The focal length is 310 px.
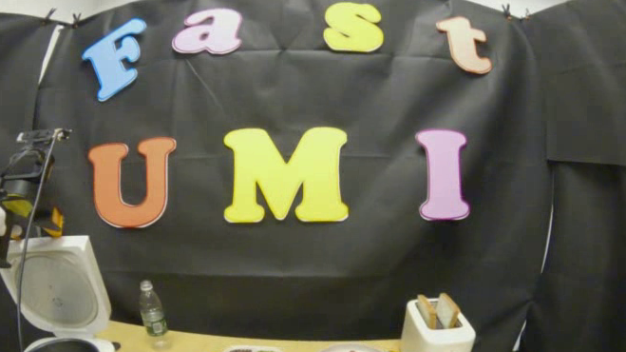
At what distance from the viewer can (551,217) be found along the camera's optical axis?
0.843 meters

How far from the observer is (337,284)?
0.824m

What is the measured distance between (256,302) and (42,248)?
2.030 feet

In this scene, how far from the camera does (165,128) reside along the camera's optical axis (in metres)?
0.833

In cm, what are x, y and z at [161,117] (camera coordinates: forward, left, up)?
(83.3, 44.7, 22.2)

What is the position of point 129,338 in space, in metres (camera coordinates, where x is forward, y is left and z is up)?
(0.653, 0.542, -0.502)

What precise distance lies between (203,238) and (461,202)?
77.5 cm

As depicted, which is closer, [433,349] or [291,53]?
[433,349]

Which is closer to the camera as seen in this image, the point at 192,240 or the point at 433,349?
the point at 433,349

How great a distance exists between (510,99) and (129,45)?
4.346 feet

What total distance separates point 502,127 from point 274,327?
1.053m

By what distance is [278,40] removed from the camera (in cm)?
91.6

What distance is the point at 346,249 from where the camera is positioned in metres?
0.840

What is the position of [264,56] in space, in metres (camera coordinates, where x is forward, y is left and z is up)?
(0.905, 0.146, 0.440)

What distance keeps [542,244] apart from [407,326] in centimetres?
63.8

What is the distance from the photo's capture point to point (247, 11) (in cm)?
92.8

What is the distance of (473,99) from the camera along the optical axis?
0.903 meters

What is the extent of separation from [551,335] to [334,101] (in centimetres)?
110.6

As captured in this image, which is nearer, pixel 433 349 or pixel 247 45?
pixel 433 349

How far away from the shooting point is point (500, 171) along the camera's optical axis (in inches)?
34.25

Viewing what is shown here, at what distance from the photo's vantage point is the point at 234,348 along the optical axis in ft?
2.131
